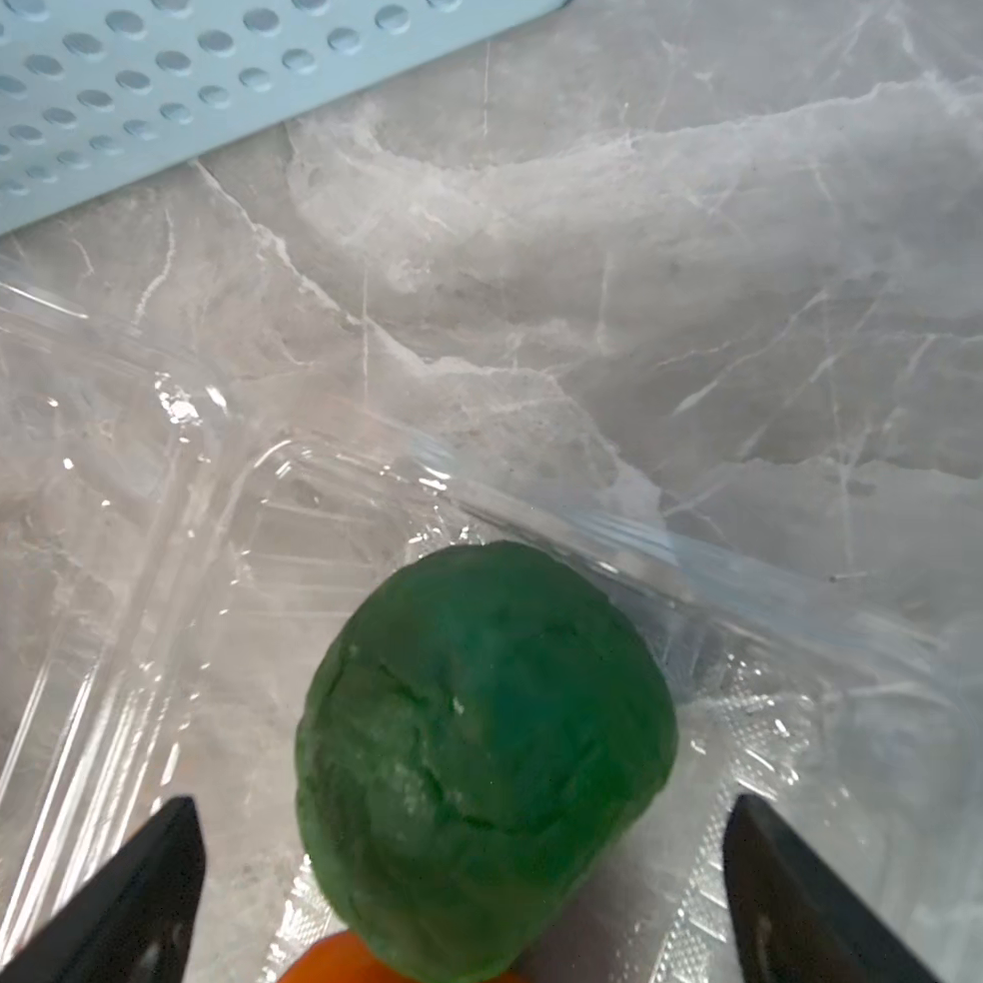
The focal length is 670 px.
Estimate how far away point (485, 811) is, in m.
0.094
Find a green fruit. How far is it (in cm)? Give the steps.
Location: (486, 736)
Edges: (332, 643), (593, 861)
Size in the image = sqrt((593 - 332)^2 + (861 - 643)^2) = 340 px
Physical size ≈ 5.1 cm
Distance from the camera = focal length * physical size / size in the image = 670 * 5.1 / 340 = 10.0 cm
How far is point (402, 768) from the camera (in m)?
0.097
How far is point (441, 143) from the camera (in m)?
0.193
